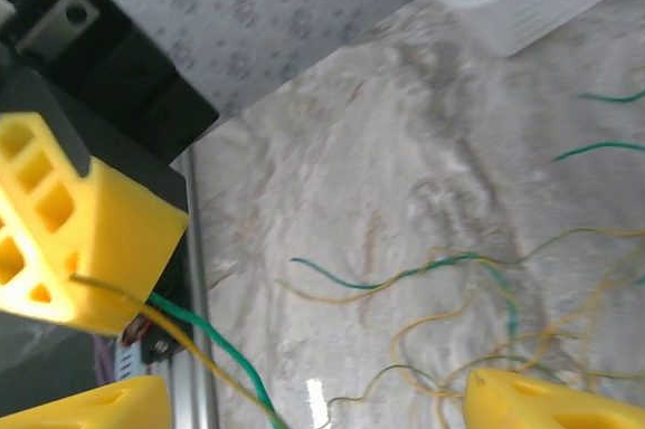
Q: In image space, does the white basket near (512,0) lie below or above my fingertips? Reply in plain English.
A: In the picture, the white basket near (512,0) is above the fingertips.
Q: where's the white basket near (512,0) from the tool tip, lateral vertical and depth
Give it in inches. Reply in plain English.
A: The fingertips need to go 7.0 inches right, 3.6 inches up and 14.2 inches forward.
